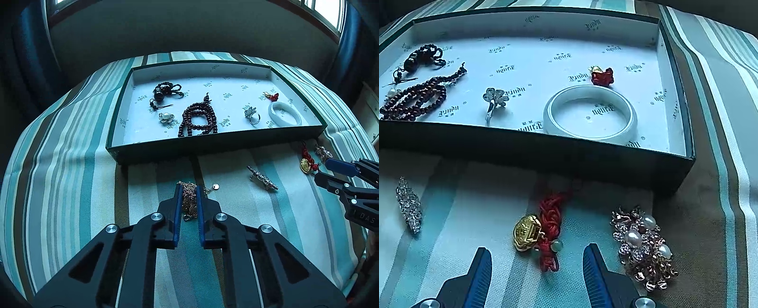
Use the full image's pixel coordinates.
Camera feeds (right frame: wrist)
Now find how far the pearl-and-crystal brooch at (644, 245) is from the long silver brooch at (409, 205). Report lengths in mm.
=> Approximately 144 millimeters
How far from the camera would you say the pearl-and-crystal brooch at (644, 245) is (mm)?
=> Approximately 128 millimeters
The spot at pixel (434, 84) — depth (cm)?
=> Approximately 21.7 centimeters
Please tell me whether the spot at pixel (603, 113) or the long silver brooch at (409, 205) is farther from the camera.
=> The spot at pixel (603, 113)
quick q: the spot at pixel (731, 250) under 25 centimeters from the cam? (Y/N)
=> Y
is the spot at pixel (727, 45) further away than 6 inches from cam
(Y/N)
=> Y
